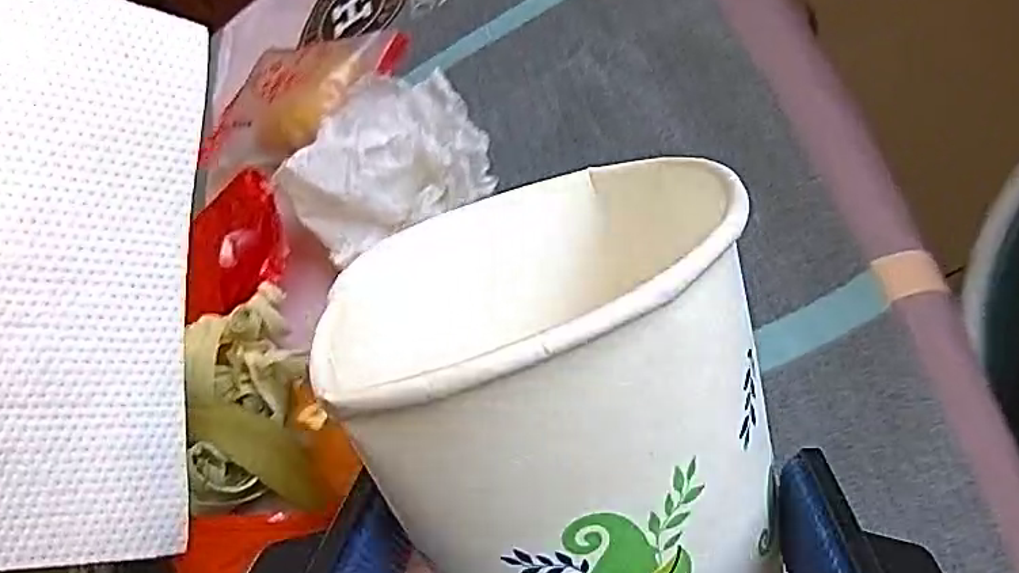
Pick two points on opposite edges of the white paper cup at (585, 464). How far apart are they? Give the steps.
Physical span: about 5.0 cm
Edge pixels: (381, 489), (771, 442)
Span in the image = sqrt((771 - 381)^2 + (489 - 442)^2) = 393 px
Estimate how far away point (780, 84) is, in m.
0.293
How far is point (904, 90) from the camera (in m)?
0.839
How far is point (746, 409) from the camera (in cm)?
10.4
